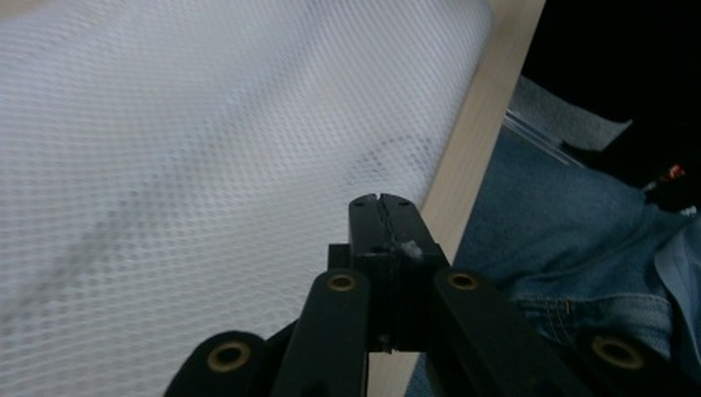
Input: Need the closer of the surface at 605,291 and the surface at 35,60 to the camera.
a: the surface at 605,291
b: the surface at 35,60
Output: b: the surface at 35,60
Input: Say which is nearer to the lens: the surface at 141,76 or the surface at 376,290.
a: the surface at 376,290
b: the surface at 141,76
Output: a: the surface at 376,290
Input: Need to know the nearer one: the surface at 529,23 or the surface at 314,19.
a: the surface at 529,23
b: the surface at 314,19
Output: b: the surface at 314,19
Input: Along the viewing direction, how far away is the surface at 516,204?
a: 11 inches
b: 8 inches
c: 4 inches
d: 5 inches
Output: a: 11 inches
